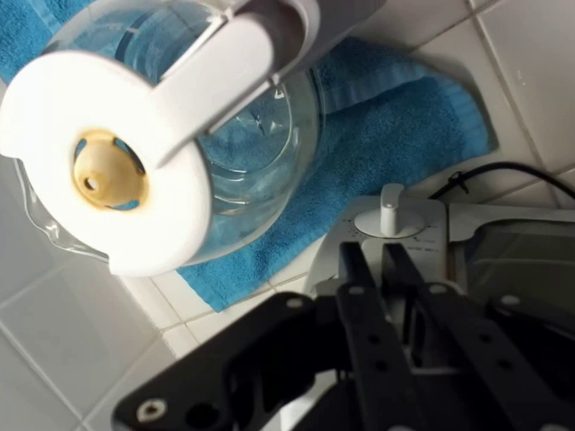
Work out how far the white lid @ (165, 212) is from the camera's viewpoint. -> around 7.7 in
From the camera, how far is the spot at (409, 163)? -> around 11.6 in
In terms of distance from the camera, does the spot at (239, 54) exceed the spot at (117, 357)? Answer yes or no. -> no
